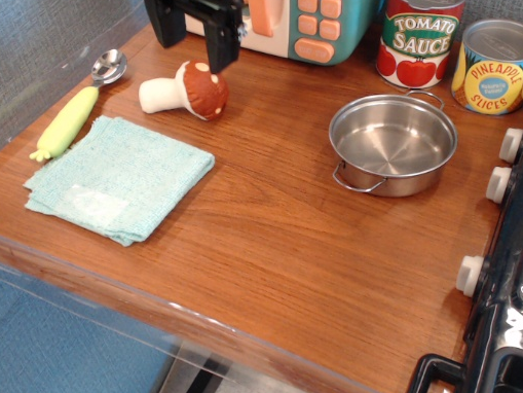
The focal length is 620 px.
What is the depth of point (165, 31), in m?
0.507
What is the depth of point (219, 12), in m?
0.454
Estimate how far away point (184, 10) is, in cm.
48.0
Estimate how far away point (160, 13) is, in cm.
49.3
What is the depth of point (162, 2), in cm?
48.9
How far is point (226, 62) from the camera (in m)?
0.495
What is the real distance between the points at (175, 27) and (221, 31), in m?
0.075
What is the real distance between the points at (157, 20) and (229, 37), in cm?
6.8
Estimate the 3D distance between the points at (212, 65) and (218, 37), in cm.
3.2
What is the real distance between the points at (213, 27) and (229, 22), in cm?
1.4
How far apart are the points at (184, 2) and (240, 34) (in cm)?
5.4
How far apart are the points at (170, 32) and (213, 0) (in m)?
0.080
